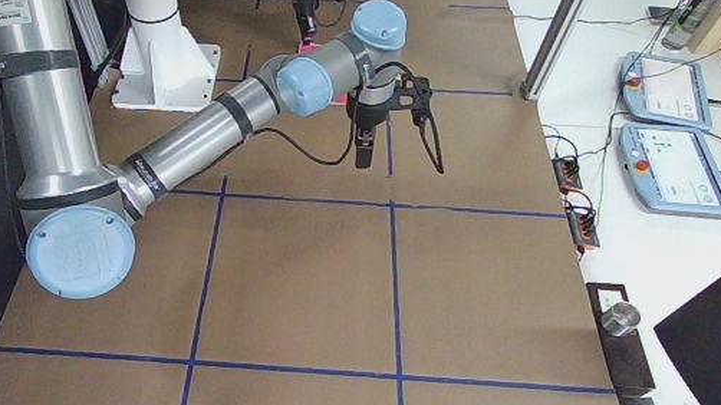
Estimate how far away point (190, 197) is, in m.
1.25
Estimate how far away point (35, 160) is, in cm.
59.9
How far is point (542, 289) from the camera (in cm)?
111.2
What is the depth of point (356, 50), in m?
0.73
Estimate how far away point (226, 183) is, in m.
1.27
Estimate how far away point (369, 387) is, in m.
0.99
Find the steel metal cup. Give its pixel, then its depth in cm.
(622, 319), 108.6 cm
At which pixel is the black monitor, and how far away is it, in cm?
(708, 338), 88.7 cm
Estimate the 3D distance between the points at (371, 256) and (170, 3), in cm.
75.3
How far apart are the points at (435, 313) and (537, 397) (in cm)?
23.4
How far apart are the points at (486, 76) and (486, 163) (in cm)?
32.8
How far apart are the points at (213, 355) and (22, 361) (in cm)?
36.8
